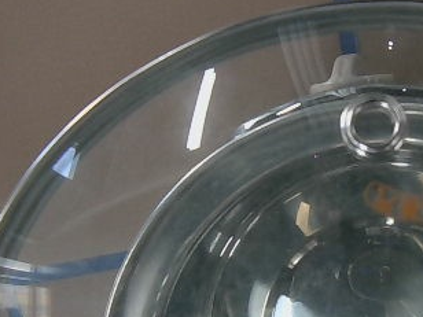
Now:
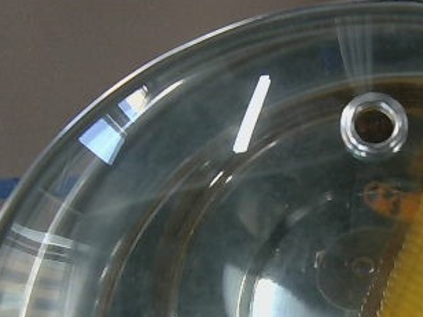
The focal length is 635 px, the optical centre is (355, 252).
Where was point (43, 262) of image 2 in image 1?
[111, 311]
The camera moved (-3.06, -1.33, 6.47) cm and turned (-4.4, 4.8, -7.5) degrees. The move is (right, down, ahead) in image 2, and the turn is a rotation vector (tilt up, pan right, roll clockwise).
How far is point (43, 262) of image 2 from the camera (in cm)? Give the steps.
In image 1: (111, 311)
Lens distortion: small
Corrected for the turn = (111, 311) rotated by (4.4, -4.8, 7.5) degrees = (46, 226)
Shift in y = 226 - 262 = -36 px
Pixels from centre = 226 - 252 = -26 px
Depth = (focal length * move down - pixels from centre * move ahead) / shift = (635 * (-1.33) - (-26) * 6.47) / (-36) = (-844.55 - (-168.22)) / (-36) = -676.33 / (-36) = 18.8 cm
